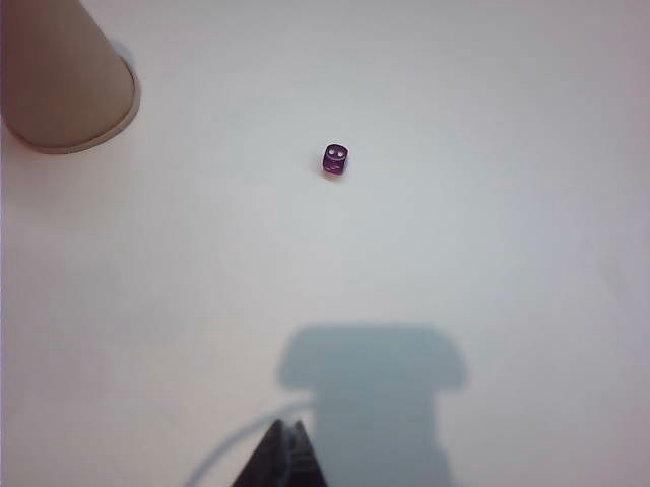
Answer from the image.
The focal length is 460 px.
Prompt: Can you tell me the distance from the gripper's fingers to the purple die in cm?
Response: Approximately 17.5 cm.

